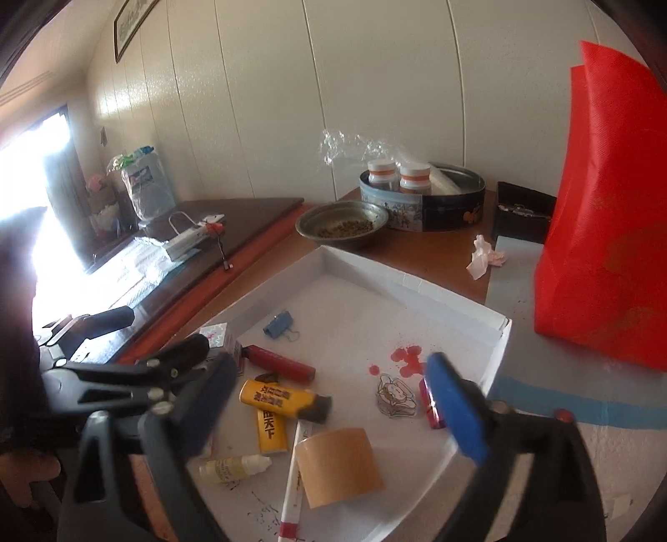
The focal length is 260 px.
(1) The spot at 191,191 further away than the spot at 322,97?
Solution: Yes
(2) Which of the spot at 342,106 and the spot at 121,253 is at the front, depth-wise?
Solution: The spot at 342,106
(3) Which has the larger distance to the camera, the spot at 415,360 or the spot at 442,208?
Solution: The spot at 442,208
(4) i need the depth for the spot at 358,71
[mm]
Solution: 497 mm
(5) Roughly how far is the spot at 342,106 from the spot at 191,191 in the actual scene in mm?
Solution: 1026 mm
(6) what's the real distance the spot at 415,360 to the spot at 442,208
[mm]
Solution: 263 mm
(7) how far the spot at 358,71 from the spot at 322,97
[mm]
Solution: 137 mm
